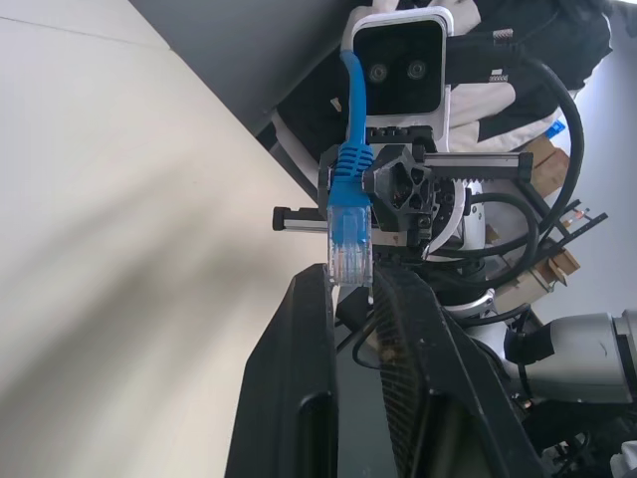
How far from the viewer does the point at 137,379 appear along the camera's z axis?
22.0cm

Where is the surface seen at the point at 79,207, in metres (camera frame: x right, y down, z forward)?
(-0.161, -0.022, 0.261)

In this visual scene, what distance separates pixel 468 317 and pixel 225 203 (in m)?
0.26

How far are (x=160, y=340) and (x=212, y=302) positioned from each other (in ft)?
0.20

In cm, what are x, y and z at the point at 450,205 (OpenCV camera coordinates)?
(6.1, -1.6, 18.2)

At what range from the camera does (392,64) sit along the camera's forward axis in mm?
177

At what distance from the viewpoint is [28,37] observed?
325mm

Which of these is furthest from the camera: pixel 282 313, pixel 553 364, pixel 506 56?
pixel 553 364

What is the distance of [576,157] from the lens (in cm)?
17.5

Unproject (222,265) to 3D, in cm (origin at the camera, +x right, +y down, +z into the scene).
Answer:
(-8.4, 2.2, 34.4)

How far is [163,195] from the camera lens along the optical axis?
1.118ft

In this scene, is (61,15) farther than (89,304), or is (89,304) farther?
(61,15)

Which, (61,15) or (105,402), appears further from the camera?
(61,15)

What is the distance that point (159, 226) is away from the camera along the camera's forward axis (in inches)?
12.29

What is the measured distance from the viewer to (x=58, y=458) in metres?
0.17

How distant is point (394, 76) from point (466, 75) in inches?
1.24

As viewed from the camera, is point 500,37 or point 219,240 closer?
point 500,37

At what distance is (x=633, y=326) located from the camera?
0.950ft

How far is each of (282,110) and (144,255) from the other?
673mm

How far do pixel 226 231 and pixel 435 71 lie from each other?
0.26 metres

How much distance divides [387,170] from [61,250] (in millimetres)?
210

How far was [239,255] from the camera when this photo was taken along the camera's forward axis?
37.3cm

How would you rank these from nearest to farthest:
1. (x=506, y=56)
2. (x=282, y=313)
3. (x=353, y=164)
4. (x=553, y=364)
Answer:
(x=282, y=313)
(x=353, y=164)
(x=506, y=56)
(x=553, y=364)
